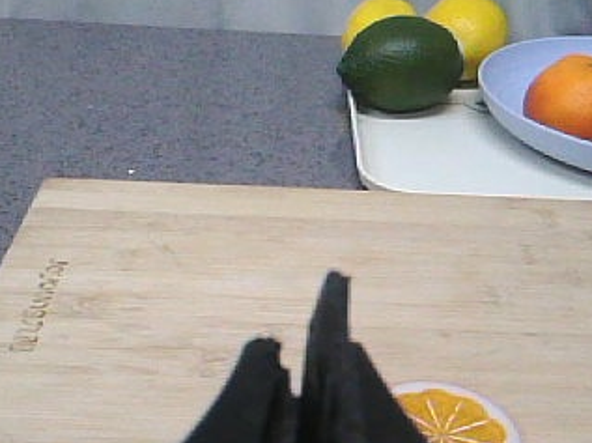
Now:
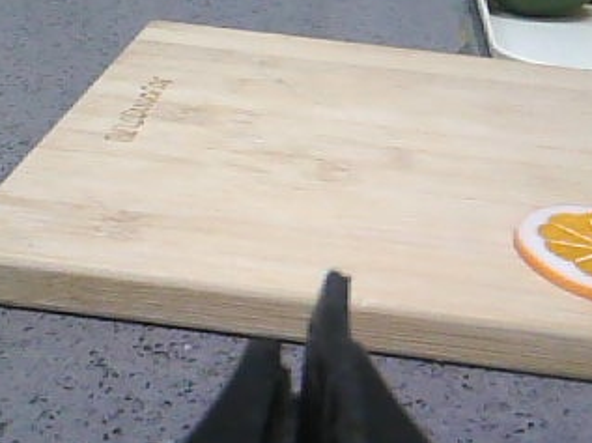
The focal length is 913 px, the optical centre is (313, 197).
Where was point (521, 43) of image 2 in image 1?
[388, 156]
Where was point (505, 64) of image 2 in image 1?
[368, 197]
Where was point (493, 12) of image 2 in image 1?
[365, 112]
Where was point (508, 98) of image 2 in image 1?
[368, 243]
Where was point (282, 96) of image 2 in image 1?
[168, 269]
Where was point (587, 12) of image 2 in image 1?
[448, 99]
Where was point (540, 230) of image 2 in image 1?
hidden
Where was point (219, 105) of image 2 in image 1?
[111, 290]
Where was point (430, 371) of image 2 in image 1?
out of view
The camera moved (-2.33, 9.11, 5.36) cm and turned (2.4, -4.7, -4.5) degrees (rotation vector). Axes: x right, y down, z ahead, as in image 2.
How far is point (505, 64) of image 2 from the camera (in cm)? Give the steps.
Same point in image 1: (368, 197)
Lens distortion: small
Corrected for the turn = (368, 197) rotated by (-2.4, 4.7, 4.5) degrees = (442, 243)
Disparity in y = 243 - 64 = 179 px
Pixels from centre = 243 - 197 = 46 px
Depth = (focal length · move down - pixels from centre · move ahead) / disparity = (913 · 9.11 - 46 · 5.36) / 179 = (8317.43 - 246.56) / 179 = 8070.87 / 179 = 45.1 cm
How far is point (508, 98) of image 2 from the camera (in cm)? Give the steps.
Same point in image 1: (368, 243)
Lens distortion: small
Corrected for the turn = (368, 243) rotated by (-2.4, 4.7, 4.5) degrees = (439, 289)
Disparity in y = 289 - 98 = 191 px
Pixels from centre = 289 - 197 = 92 px
Depth = (focal length · move down - pixels from centre · move ahead) / disparity = (913 · 9.11 - 92 · 5.36) / 191 = (8317.43 - 493.12) / 191 = 7824.31 / 191 = 41.0 cm
